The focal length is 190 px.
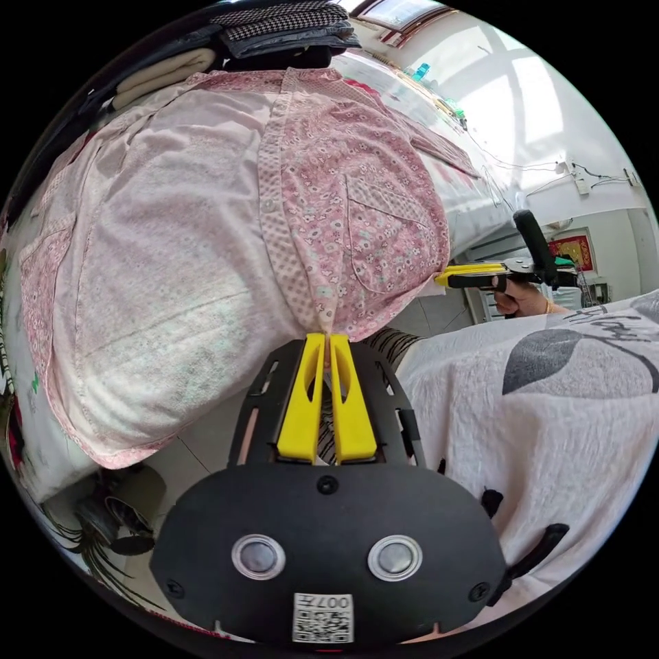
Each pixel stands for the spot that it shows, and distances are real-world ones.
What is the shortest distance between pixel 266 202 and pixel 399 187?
22.8cm

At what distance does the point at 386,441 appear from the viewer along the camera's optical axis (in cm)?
6.4

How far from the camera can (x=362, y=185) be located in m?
0.228

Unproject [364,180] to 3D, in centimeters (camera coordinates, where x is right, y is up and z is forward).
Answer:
(5.0, 22.7, 23.0)

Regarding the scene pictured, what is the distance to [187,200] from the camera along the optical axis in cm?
16.2

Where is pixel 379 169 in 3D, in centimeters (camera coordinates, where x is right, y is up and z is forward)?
(8.0, 27.6, 24.8)

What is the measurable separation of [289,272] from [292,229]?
0.164 feet

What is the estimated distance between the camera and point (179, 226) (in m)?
0.160

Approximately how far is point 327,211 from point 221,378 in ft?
0.738

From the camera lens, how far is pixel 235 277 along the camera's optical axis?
18.0 centimetres

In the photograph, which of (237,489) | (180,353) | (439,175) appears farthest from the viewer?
(439,175)

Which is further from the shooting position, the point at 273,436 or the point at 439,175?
the point at 439,175

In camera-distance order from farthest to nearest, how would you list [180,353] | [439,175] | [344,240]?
[439,175], [344,240], [180,353]

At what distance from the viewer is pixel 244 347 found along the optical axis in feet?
0.631

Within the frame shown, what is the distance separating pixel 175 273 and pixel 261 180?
0.484 feet

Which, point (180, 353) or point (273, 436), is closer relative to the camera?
point (273, 436)

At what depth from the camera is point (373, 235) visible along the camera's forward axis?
230mm

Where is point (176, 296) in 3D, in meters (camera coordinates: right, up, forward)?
(-0.157, 0.039, 0.158)

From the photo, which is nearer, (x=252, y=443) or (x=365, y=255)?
(x=252, y=443)

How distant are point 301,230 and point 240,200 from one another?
8.7 cm

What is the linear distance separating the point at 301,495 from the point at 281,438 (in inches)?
0.95

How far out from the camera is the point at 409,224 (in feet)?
0.871

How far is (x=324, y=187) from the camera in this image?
0.690 ft
